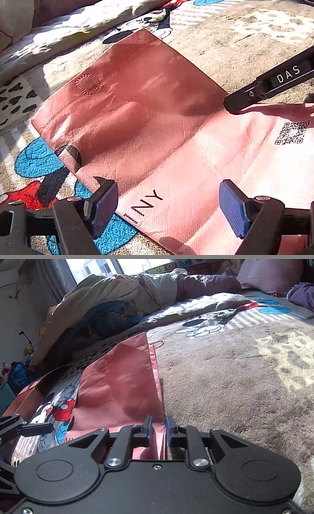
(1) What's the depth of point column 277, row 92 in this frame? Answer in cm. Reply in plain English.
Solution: About 17.7 centimeters from the camera.
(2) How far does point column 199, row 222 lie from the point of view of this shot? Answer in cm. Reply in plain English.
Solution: It's about 16.1 centimeters away.
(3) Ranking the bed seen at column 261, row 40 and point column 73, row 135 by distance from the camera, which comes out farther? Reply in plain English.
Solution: I'd go with the bed seen at column 261, row 40.
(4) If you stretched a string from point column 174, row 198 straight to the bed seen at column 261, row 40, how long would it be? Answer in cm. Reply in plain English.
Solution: About 27.9 centimeters.
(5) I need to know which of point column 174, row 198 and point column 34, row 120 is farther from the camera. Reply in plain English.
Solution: Point column 34, row 120 lies farther out.
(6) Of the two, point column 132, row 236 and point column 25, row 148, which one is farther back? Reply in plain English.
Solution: Point column 25, row 148, by depth.
